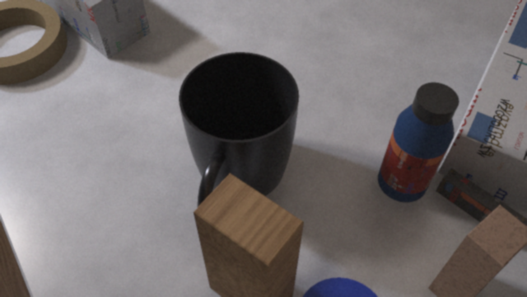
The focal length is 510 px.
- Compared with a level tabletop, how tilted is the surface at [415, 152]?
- 89°
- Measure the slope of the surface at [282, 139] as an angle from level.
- 89°
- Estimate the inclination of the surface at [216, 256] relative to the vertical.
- 0°
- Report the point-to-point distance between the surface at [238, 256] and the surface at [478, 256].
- 152 mm
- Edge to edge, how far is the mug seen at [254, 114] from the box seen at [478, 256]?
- 139 mm
